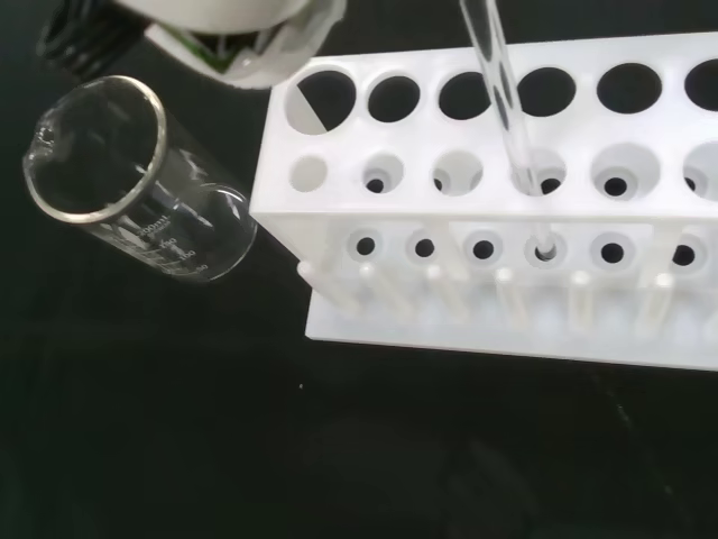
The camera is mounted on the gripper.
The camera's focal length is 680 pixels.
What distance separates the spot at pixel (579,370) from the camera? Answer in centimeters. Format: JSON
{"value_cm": 30.0}
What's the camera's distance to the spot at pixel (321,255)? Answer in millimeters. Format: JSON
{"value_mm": 329}
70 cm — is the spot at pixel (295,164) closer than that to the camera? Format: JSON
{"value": true}
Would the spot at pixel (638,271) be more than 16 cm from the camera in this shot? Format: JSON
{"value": true}
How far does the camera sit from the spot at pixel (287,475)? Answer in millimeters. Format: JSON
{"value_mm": 320}
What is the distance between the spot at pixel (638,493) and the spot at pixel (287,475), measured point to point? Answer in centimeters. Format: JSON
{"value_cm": 15.2}
